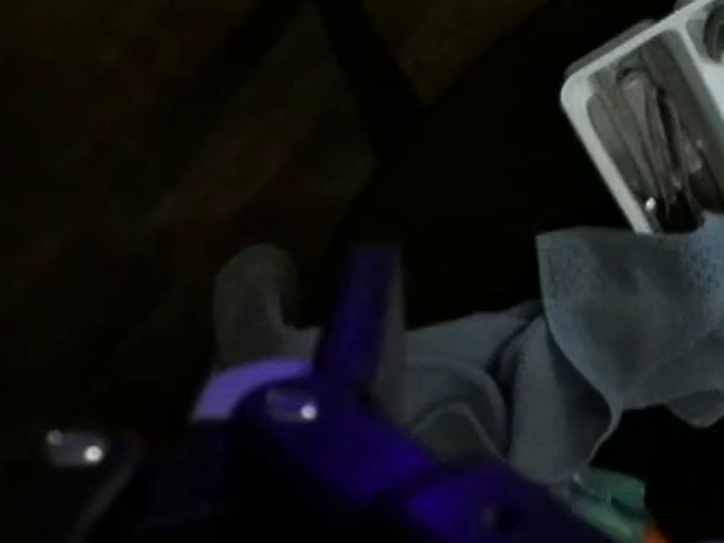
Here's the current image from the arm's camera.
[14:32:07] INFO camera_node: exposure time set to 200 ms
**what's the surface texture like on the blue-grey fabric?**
Finely dimpled

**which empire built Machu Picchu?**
The Inca Empire built Machu Picchu.

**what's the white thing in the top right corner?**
It's a white tray with compartments, holding what looks like metal cutlery.

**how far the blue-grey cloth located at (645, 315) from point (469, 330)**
13.4 cm

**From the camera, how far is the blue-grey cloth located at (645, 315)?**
87.3 cm

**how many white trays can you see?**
Just one

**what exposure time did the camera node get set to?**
It was set to 200 ms.

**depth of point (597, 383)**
89.0 cm

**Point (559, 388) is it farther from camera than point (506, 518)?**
yes

